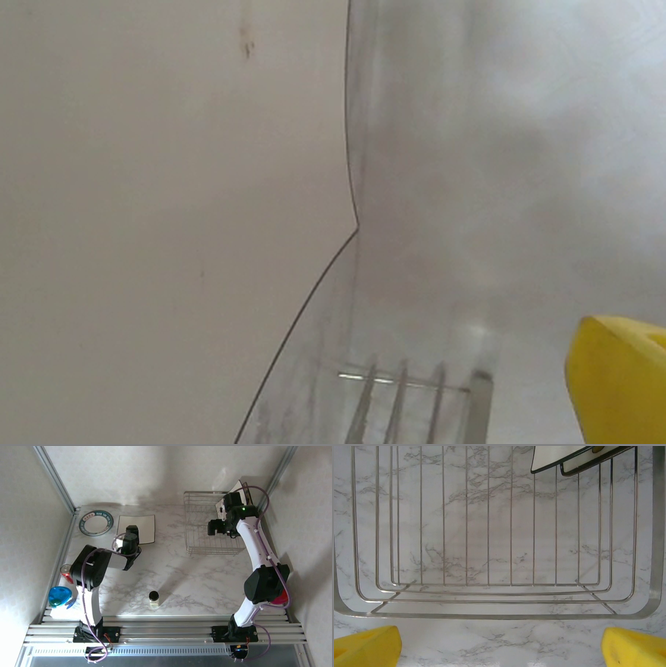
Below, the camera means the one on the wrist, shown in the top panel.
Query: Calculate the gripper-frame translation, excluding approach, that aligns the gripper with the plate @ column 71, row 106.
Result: 44 millimeters to the left, 24 millimeters up
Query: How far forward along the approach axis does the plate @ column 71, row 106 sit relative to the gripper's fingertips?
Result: about 40 millimeters
